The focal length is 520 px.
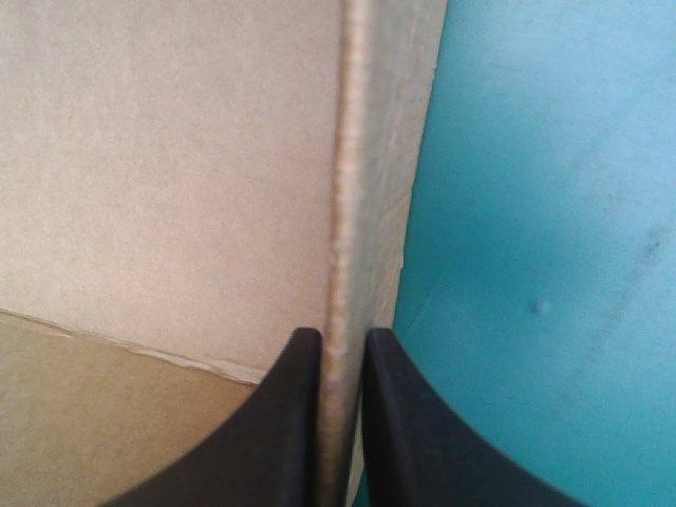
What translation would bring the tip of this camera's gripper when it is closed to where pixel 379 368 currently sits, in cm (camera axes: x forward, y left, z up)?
(-2.4, -0.7, 0.6)

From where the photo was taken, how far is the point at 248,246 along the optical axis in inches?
7.44

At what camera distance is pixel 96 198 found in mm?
200

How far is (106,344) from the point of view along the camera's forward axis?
217mm

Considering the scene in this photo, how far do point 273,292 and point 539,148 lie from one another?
102 mm

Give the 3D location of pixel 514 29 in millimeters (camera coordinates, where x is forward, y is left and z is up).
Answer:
(154, -52, 59)

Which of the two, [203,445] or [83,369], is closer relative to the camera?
[203,445]

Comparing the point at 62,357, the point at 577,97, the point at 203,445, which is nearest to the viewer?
the point at 203,445

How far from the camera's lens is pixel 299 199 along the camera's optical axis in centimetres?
18.0

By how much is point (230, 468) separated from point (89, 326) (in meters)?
0.175

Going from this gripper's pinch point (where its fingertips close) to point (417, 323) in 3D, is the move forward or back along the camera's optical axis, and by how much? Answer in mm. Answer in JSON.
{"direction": "forward", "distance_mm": 59}

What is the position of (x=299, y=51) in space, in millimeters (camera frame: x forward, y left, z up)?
(167, 12, 57)

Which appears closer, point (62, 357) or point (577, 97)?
point (577, 97)

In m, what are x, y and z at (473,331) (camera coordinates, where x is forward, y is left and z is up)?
(0.176, -0.046, -0.034)

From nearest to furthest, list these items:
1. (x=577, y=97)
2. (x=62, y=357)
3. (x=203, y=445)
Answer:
(x=203, y=445)
(x=577, y=97)
(x=62, y=357)

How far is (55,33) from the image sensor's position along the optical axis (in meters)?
0.187

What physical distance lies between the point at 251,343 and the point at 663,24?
6.55 inches

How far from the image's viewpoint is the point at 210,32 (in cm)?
17.2

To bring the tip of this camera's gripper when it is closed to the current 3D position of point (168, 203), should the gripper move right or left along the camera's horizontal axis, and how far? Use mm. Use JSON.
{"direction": "left", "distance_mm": 63}

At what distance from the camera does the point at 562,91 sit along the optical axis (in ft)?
0.504

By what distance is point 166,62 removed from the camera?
7.05 inches

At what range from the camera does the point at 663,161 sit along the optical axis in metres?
0.150

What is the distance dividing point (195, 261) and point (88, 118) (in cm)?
6.5

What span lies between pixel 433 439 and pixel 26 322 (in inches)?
8.24

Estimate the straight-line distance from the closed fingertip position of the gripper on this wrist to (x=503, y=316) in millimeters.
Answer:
73

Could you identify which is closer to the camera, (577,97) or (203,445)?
(203,445)

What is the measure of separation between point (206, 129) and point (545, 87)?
4.34 inches
